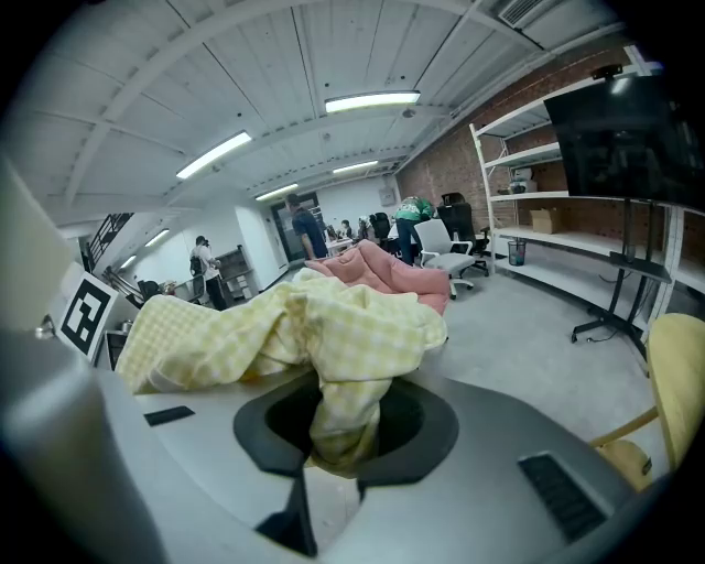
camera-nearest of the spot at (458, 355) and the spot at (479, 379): the spot at (479, 379)
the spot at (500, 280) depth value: 1.69 m
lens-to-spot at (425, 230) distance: 1.88 m
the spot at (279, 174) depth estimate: 3.75 m
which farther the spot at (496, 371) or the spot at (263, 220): the spot at (263, 220)
